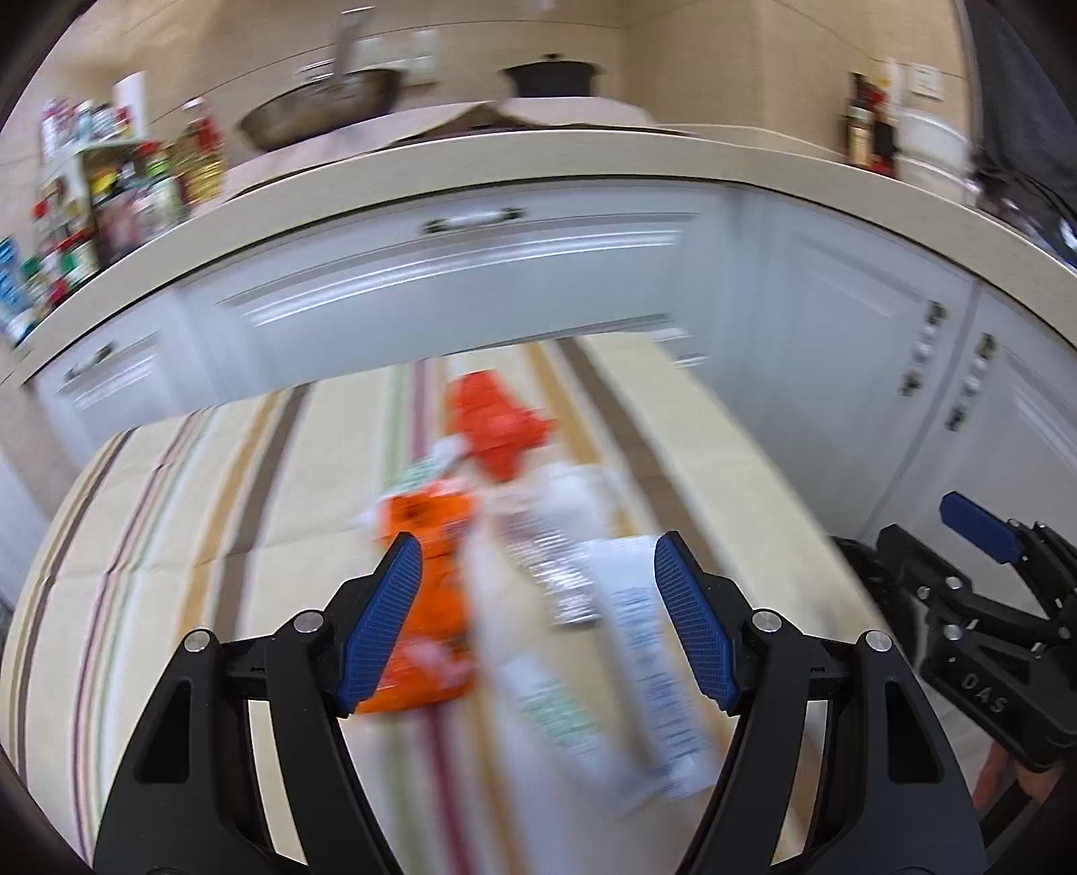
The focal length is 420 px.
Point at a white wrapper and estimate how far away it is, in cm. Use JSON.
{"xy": [539, 559], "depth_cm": 20.5}
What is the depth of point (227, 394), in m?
0.457
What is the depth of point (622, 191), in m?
0.469
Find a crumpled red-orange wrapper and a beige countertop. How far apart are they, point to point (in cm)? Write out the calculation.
Crumpled red-orange wrapper: at (495, 425), depth ~ 24.9 cm
Beige countertop: at (539, 162), depth ~ 40.5 cm
Offset in the image plane ~ 30.9 cm
Depth offset = 40.5 - 24.9 = 15.6 cm
Total distance = sqrt(offset in the image plane**2 + depth offset**2) = sqrt(30.9**2 + 15.6**2) = 34.6 cm
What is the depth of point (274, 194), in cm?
32.5
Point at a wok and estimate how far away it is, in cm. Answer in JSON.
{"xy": [324, 108], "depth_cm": 40.9}
